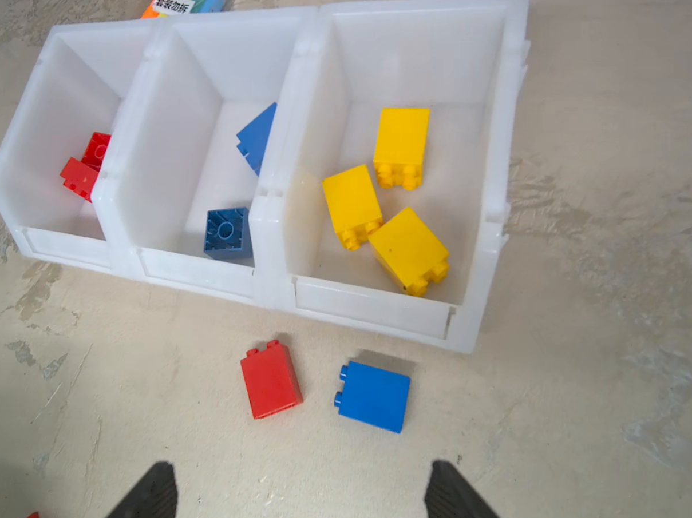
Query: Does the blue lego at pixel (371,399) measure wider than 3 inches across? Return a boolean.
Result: false
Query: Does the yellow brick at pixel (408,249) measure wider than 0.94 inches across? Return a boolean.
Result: true
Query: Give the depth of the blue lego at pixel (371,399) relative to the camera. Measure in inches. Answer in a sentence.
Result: It's roughly 9.3 inches from the lens.
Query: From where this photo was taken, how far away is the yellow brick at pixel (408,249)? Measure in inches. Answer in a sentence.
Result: It's roughly 9.3 inches from the lens.
